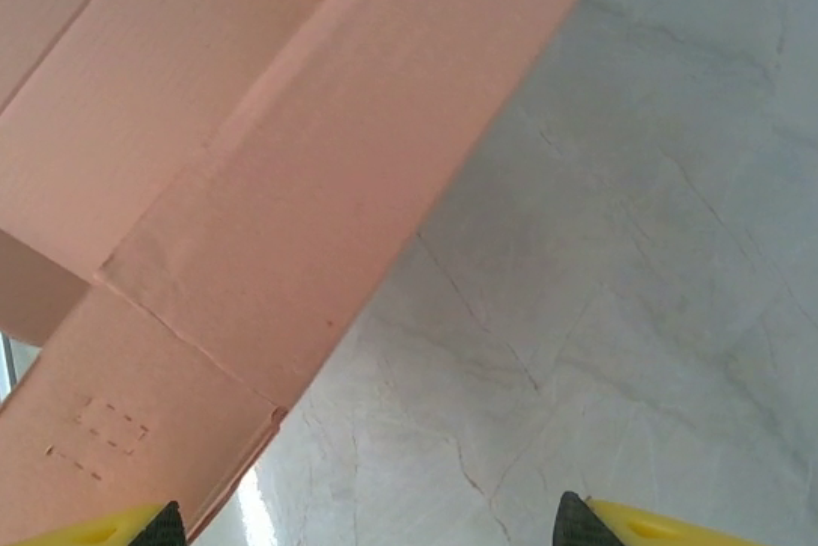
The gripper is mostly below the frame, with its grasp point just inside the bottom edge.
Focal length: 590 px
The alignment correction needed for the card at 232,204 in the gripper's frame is 0.024 metres to the left and 0.044 metres up.
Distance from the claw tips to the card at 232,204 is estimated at 0.059 metres.
